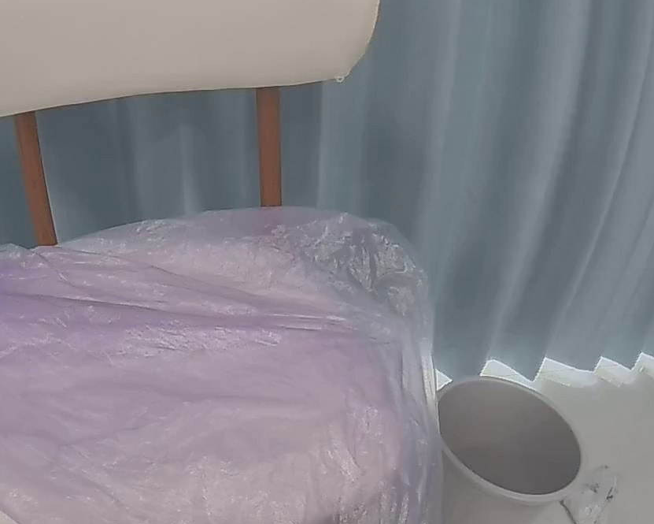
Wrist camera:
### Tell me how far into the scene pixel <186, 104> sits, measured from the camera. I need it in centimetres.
Looking through the camera, pixel <186, 104> is about 58.3 cm away.

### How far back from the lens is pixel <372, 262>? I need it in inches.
From the viewpoint of this photo, pixel <372, 262> is 13.2 in away.

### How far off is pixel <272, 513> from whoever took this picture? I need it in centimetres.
The z-distance from the camera to pixel <272, 513> is 16.5 cm.

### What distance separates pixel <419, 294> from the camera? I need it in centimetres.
Pixel <419, 294> sits 31.2 cm from the camera.

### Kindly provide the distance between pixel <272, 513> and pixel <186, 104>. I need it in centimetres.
Pixel <272, 513> and pixel <186, 104> sit about 57.6 cm from each other.

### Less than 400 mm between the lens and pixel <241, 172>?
No

